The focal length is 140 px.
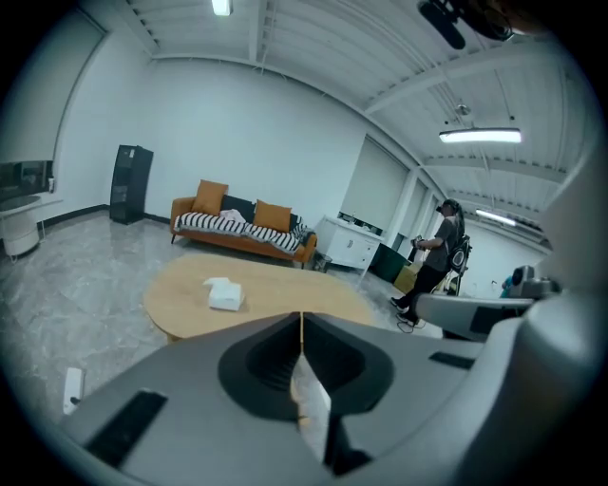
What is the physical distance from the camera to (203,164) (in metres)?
1.624

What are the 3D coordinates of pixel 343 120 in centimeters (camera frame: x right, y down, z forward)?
(68.7, -206.1, 190.5)

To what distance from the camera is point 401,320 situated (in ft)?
4.833

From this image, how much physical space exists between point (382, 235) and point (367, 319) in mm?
3137

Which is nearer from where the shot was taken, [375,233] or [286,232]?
[286,232]

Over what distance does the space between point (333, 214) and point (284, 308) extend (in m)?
2.184

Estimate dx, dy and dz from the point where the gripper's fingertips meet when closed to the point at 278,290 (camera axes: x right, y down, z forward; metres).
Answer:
(-0.112, 0.158, 0.510)

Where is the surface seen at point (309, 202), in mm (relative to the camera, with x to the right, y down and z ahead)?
(115, -663, 2261)

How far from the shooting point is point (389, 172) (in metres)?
2.616

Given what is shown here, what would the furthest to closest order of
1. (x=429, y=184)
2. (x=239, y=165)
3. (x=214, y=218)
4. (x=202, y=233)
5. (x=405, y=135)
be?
(x=429, y=184) > (x=405, y=135) > (x=239, y=165) > (x=214, y=218) > (x=202, y=233)

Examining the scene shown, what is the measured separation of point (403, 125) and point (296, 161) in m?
2.088

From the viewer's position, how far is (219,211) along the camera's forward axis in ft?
5.629

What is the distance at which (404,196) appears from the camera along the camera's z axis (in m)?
2.839

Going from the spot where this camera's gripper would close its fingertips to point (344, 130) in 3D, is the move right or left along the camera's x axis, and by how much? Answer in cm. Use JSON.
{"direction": "right", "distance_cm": 69.6}

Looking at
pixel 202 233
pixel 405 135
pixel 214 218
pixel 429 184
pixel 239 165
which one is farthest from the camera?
pixel 429 184

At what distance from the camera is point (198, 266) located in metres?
0.560

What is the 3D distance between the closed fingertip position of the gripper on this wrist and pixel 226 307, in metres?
0.424

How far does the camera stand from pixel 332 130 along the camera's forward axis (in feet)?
6.358

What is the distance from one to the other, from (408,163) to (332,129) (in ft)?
6.484

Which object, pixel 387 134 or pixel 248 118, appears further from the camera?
pixel 387 134

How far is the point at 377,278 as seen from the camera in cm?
265.8

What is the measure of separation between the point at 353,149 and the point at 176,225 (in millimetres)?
2796

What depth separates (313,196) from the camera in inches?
88.74

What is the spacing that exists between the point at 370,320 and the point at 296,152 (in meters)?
2.220

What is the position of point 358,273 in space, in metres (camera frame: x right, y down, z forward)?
(1.061, 0.569, 2.566)

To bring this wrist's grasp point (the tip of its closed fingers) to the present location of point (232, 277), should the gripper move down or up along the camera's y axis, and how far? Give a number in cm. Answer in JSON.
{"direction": "down", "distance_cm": 9.7}

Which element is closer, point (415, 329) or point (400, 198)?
point (415, 329)
